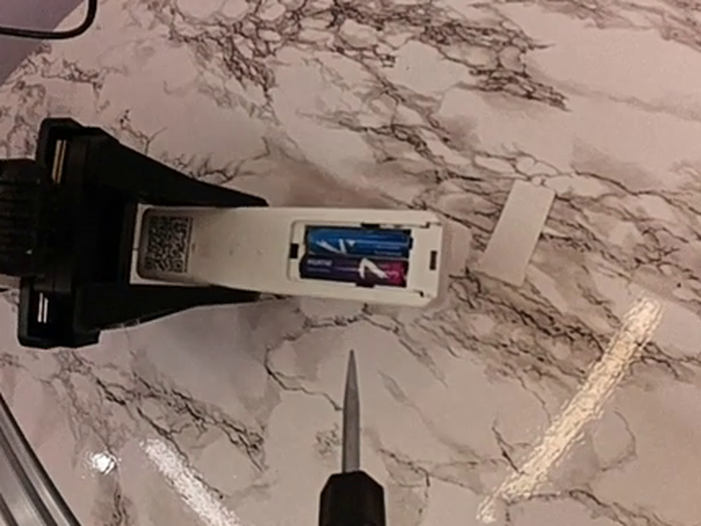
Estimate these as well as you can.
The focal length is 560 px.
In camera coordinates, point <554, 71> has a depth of 33 cm.
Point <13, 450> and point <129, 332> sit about 12 cm from each other.
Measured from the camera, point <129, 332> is 34 cm away.
